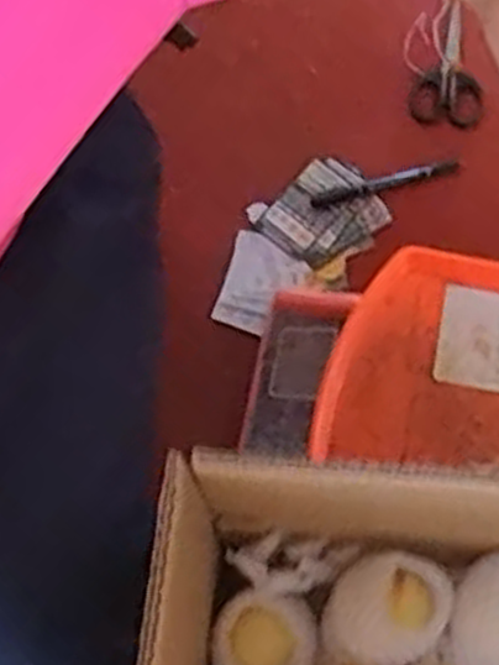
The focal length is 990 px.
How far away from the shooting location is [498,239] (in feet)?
2.685

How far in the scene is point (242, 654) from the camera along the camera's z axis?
462 mm

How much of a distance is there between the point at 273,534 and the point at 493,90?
53.3cm

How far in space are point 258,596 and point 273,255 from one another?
1.375 ft

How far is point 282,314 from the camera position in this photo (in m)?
0.790

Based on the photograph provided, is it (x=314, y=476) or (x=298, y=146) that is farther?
(x=298, y=146)

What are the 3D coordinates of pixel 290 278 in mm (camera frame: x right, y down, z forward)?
(34, -45, 830)

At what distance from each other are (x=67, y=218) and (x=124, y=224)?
0.029 metres

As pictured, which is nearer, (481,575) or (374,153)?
(481,575)

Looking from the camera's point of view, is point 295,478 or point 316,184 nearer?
point 295,478

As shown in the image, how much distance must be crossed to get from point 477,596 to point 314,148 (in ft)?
1.643

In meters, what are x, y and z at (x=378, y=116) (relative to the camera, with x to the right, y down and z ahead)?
(0.112, -0.187, 0.869)

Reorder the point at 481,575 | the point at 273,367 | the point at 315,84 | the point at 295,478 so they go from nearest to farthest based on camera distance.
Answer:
1. the point at 295,478
2. the point at 481,575
3. the point at 273,367
4. the point at 315,84

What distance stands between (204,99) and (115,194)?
0.401 m

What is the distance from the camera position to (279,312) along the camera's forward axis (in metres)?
0.790

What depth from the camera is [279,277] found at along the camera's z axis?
0.829m

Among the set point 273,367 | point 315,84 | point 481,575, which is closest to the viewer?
point 481,575

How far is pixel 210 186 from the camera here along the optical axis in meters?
0.852

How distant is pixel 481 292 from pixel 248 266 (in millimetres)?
205

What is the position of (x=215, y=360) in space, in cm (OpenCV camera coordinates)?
(-2.8, 2.3, 81.4)

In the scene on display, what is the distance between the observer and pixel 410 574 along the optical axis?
0.444m

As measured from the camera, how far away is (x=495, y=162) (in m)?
0.840

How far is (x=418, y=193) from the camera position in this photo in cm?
84.1
